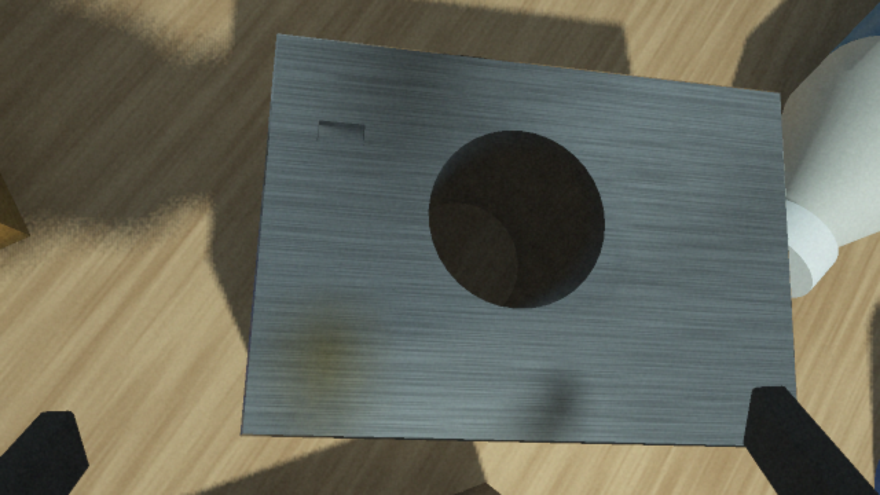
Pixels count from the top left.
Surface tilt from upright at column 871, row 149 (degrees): 61 degrees
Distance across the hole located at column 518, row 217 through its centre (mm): 41 mm
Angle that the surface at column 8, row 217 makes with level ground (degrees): 90 degrees
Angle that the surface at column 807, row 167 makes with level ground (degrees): 57 degrees
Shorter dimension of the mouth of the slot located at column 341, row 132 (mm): 5 mm
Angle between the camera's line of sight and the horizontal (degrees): 76 degrees
